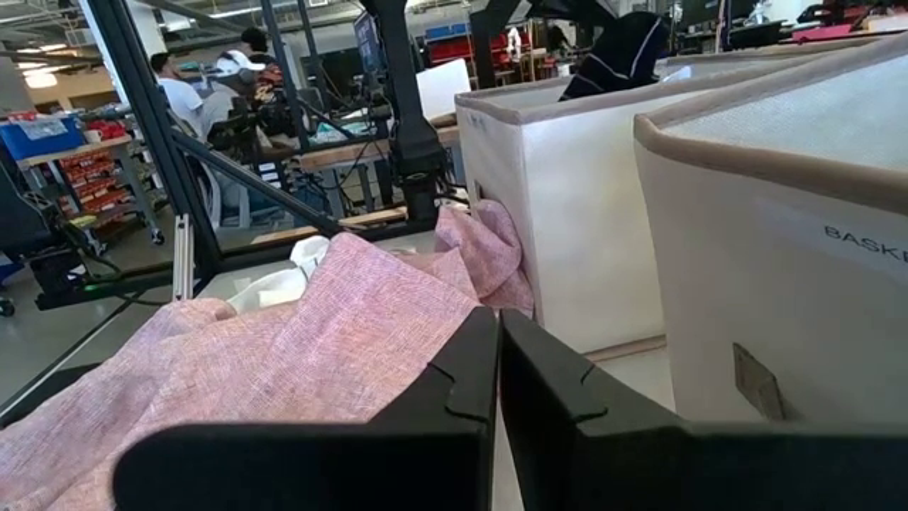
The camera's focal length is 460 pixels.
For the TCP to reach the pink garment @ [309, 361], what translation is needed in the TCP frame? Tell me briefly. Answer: Move the gripper 100 mm to the left, 103 mm down and 144 mm forward.
